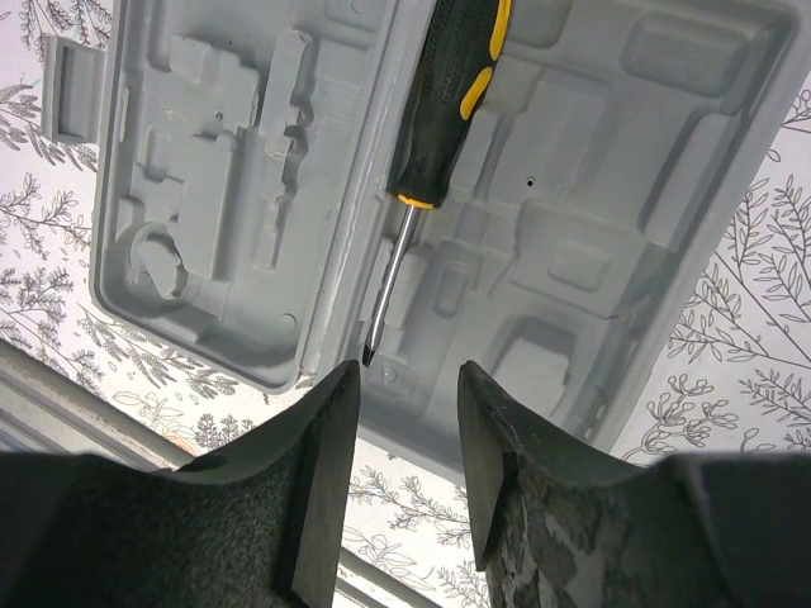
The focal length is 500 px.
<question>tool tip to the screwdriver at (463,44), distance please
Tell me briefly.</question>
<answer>Something like 0.109 m.</answer>
